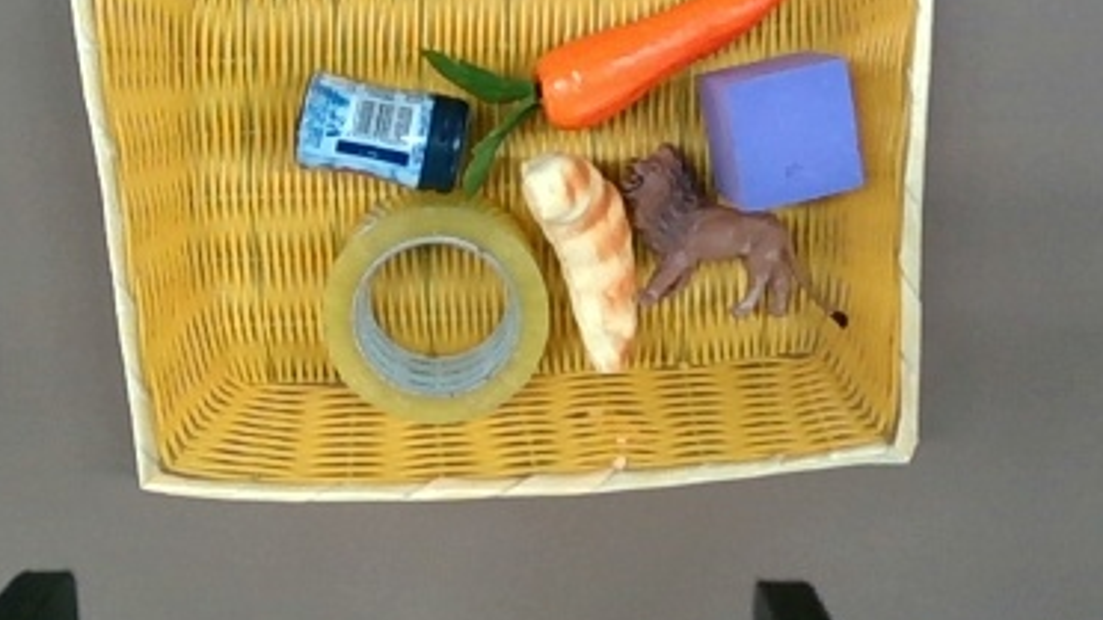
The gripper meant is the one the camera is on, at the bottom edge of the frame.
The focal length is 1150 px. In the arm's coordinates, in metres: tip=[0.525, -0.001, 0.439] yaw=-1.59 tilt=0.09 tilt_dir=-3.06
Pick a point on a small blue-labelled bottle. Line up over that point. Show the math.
Small blue-labelled bottle: pixel (407, 137)
Spot straight below the gripper: (463, 143)
Error right in the picture ≈ -0.026 m
Error up in the picture ≈ 0.005 m
Picture right, in the arm's axes = (cos(yaw), sin(yaw)) = (cos(-1.59), sin(-1.59)) = (-0.019, -1.000)
Picture up, in the arm's axes = (-sin(yaw), cos(yaw)) = (1.000, -0.019)
Move = error right × picture right + error up × picture up = -0.026 × (-0.019, -1.000) + 0.005 × (1.000, -0.019) = (0.005, 0.026) m
Target = tip + move = (0.525, -0.001) + (0.005, 0.026) = (0.530, 0.025) m
Length of the move = √(0.005² + 0.026²) = 0.026 m
Lined up before the move (within 0.02 m)? 0.026 ≥ 0.02, so no
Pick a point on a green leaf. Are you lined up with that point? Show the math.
Green leaf: pixel (490, 87)
Spot straight below the gripper: (463, 143)
Error right in the picture ≈ 0.014 m
Error up in the picture ≈ 0.025 m
Picture right, in the arm's axes = (cos(yaw), sin(yaw)) = (cos(-1.59), sin(-1.59)) = (-0.019, -1.000)
Picture up, in the arm's axes = (-sin(yaw), cos(yaw)) = (1.000, -0.019)
Move = error right × picture right + error up × picture up = 0.014 × (-0.019, -1.000) + 0.025 × (1.000, -0.019) = (0.025, -0.014) m
Target = tip + move = (0.525, -0.001) + (0.025, -0.014) = (0.550, -0.015) m
Length of the move = √(0.025² + (-0.014)²) = 0.029 m
Lined up (within 0.02 m)? 0.029 ≥ 0.02, so no
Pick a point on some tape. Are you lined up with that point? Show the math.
Tape: pixel (413, 384)
Spot straight below the gripper: (463, 143)
Error right in the picture ≈ -0.028 m
Error up in the picture ≈ -0.122 m
Picture right, in the arm's axes = (cos(yaw), sin(yaw)) = (cos(-1.59), sin(-1.59)) = (-0.019, -1.000)
Picture up, in the arm's axes = (-sin(yaw), cos(yaw)) = (1.000, -0.019)
Move = error right × picture right + error up × picture up = -0.028 × (-0.019, -1.000) + (-0.122) × (1.000, -0.019) = (-0.121, 0.030) m
Target = tip + move = (0.525, -0.001) + (-0.121, 0.030) = (0.404, 0.029) m
Length of the move = √((-0.121)² + 0.030²) = 0.125 m
Lined up (within 0.02 m)? 0.125 ≥ 0.02, so no
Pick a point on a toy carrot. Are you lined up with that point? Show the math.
Toy carrot: pixel (591, 78)
Spot straight below the gripper: (463, 143)
Error right in the picture ≈ 0.062 m
Error up in the picture ≈ 0.031 m
Picture right, in the arm's axes = (cos(yaw), sin(yaw)) = (cos(-1.59), sin(-1.59)) = (-0.019, -1.000)
Picture up, in the arm's axes = (-sin(yaw), cos(yaw)) = (1.000, -0.019)
Move = error right × picture right + error up × picture up = 0.062 × (-0.019, -1.000) + 0.031 × (1.000, -0.019) = (0.030, -0.063) m
Target = tip + move = (0.525, -0.001) + (0.030, -0.063) = (0.555, -0.064) m
Length of the move = √(0.030² + (-0.063)²) = 0.070 m
Lined up (within 0.02 m)? 0.070 ≥ 0.02, so no
